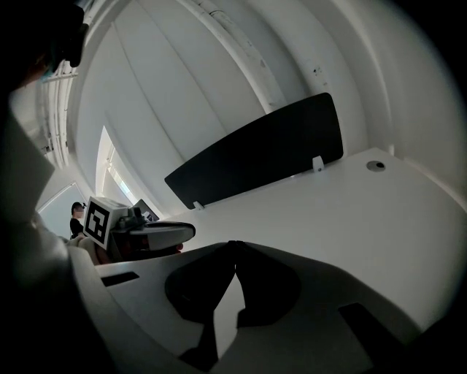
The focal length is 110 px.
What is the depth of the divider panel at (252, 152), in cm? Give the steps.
Physical size ≈ 23.6 cm
Opposite edges: (243, 126), (264, 185)
Apparent size = √((264 - 243)² + (185 - 126)²) = 63 px
Distance from the camera = focal length · physical size / apparent size = 110 · 23.6 / 63 = 41.2 cm
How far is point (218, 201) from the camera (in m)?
0.554
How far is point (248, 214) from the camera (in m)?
0.393
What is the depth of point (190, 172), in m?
0.487
